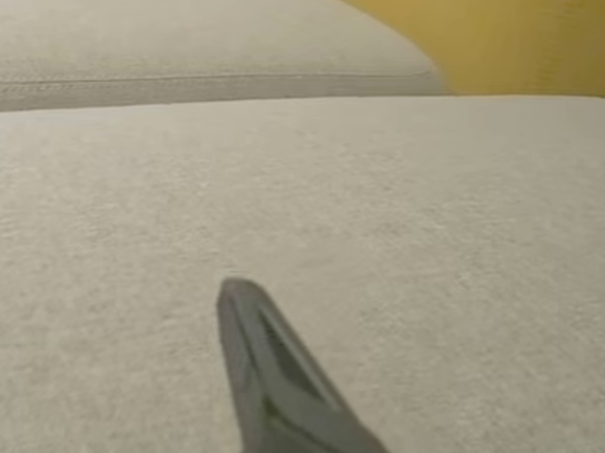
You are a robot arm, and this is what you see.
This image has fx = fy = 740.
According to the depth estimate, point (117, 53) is 58.7 centimeters from the camera.
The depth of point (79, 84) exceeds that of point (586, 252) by 20.9 centimeters.
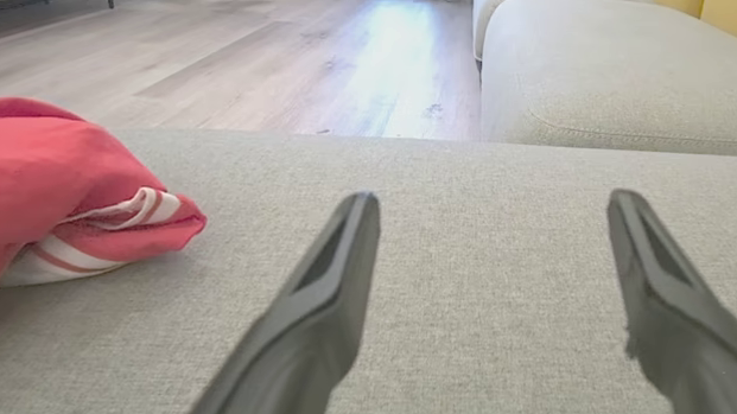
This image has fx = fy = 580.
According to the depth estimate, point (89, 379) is 26.2 centimeters from the camera.
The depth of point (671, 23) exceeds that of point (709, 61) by 30.8 centimeters.
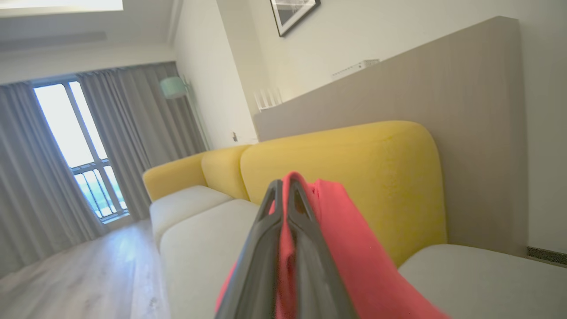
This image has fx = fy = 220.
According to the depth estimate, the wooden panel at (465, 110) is 63.7 centimeters from the camera.
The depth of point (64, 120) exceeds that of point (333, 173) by 192.7 centimeters.
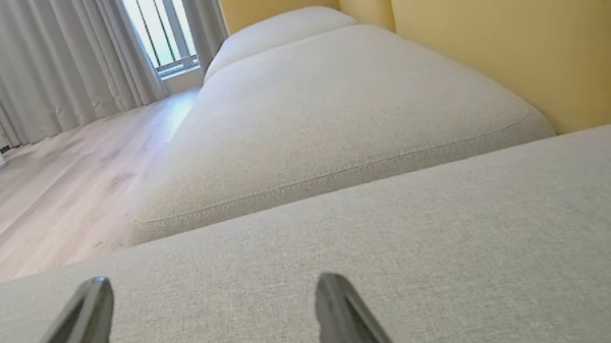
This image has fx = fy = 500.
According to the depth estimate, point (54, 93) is 371.1 centimeters from the camera.
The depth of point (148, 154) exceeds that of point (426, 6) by 115.4 centimeters.
